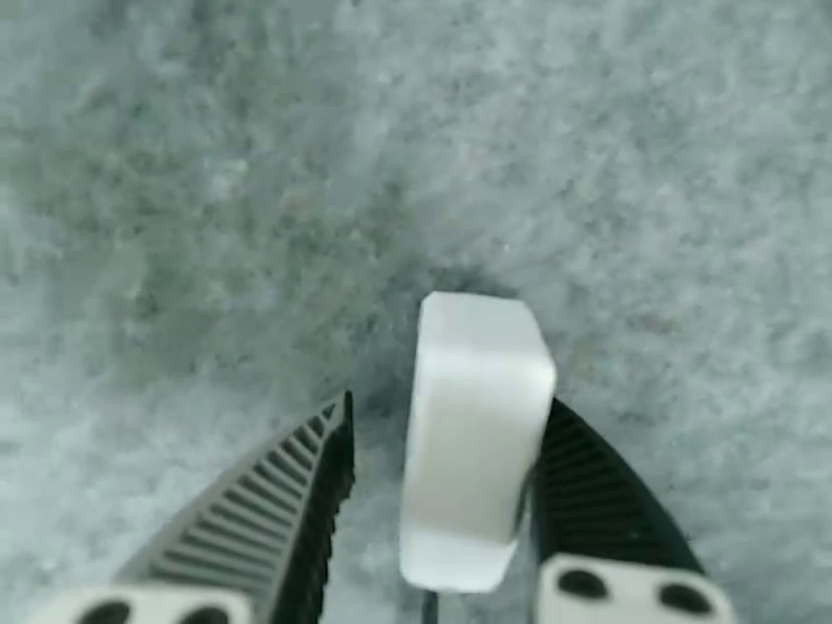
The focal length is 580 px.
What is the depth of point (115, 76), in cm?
10.3
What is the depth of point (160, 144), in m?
0.108
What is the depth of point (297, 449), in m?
0.104
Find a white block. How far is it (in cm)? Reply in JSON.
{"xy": [484, 382], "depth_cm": 9.2}
